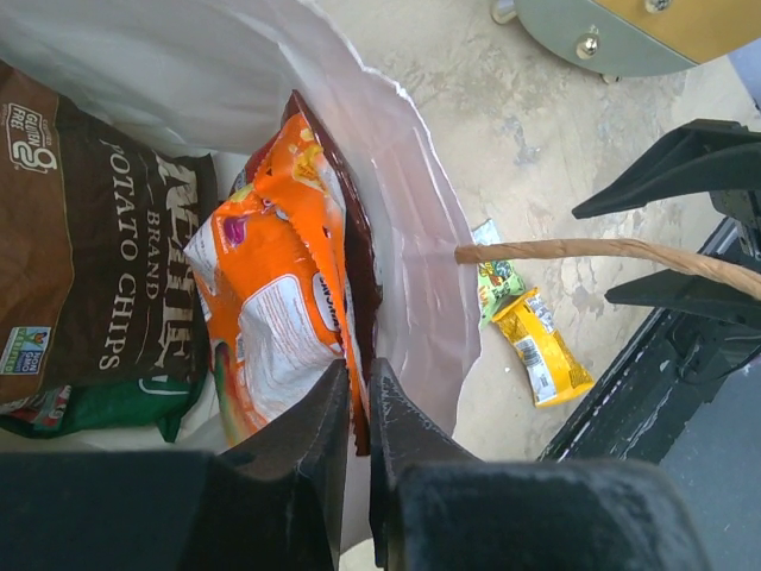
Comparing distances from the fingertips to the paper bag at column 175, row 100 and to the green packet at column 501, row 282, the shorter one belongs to the paper bag.
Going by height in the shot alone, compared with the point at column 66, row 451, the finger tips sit higher.
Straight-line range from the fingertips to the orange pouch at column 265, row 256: 48 millimetres.
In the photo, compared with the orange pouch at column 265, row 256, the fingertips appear lower.
